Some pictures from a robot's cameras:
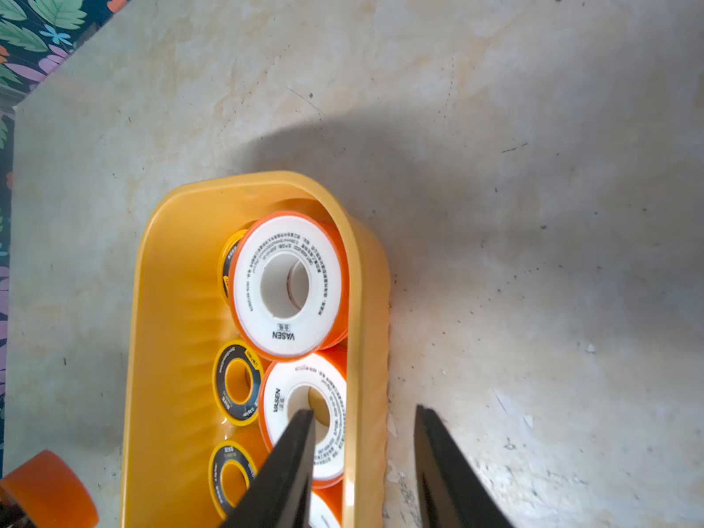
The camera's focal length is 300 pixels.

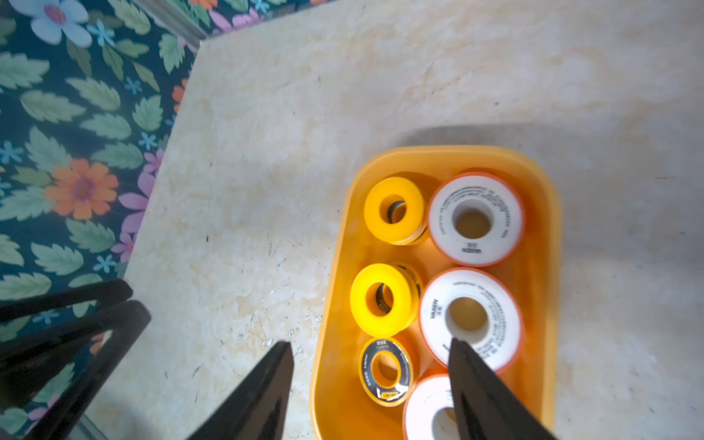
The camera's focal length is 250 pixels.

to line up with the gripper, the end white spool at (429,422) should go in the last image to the left.
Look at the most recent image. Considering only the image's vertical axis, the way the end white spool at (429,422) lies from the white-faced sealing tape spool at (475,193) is down.
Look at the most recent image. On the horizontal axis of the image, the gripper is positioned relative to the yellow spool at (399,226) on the left.
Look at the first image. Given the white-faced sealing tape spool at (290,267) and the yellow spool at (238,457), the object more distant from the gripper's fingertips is the yellow spool.
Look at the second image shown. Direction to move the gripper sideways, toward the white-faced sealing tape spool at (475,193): right.
